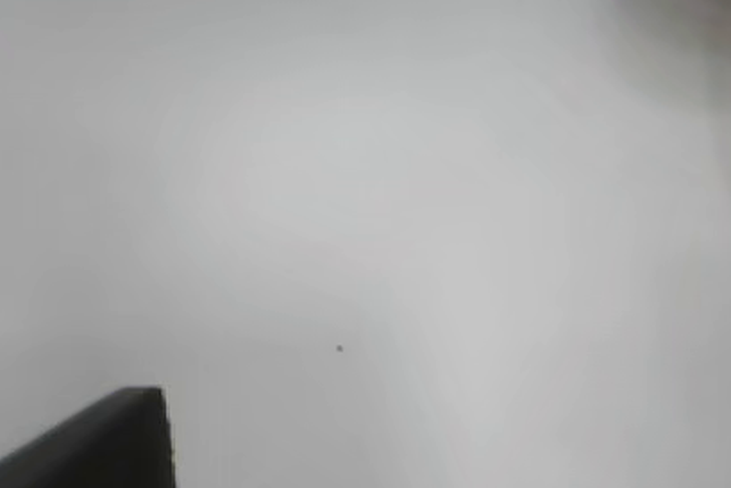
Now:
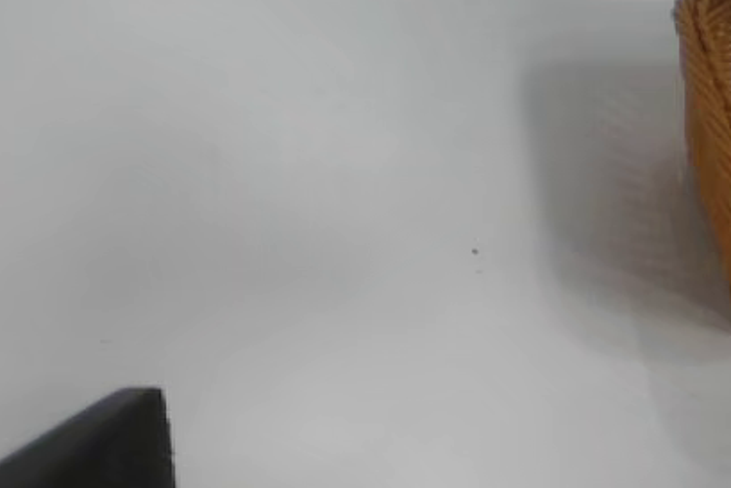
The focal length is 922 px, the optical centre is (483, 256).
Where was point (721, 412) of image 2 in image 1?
out of view
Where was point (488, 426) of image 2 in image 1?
[528, 186]
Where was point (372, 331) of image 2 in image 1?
[393, 65]
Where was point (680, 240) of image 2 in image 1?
out of view
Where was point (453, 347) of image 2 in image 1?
[488, 88]
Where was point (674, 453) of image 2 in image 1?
out of view
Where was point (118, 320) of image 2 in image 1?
[91, 44]
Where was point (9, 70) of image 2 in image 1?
out of view
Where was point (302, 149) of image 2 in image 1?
out of view
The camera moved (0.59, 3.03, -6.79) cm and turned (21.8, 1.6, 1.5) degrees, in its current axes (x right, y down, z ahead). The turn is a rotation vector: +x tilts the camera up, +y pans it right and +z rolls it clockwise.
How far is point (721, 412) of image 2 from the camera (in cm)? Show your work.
Match in image 1: out of view, so can't triangulate
Depth by eye ≈ 41.1 cm
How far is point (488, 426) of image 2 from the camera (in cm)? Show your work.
Match in image 1: (528, 186)
Lens distortion: small
Corrected for the turn = (528, 186) rotated by (-21.8, -1.6, -1.5) degrees = (506, 545)
Parallax in y = 545 - 426 = 119 px
Pixels from centre = 545 - 256 = 289 px
Depth = (focal length * move down - pixels from centre * move ahead) / parallax = (922 * 3.03 - 289 * (-6.79)) / 119 = (2793.66 - (-1962.31)) / 119 = 4755.97 / 119 = 40.0 cm
